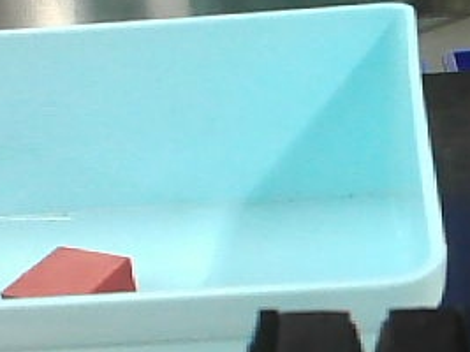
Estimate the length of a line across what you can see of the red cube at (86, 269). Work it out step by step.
Real span: about 4.3 cm
Endpoints: (22, 274), (132, 267)
Span in the image = sqrt((132 - 22)^2 + (274 - 267)^2) = 110 px
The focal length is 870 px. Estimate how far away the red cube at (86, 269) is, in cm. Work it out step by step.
Distance = focal length * real span / span in the image = 870 * 4.3 / 110 = 34.0 cm
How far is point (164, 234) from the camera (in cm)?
43.2
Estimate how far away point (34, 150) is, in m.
0.448
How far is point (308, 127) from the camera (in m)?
0.441
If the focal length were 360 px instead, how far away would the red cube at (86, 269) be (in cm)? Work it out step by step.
Distance = focal length * real span / span in the image = 360 * 4.3 / 110 = 14.1 cm
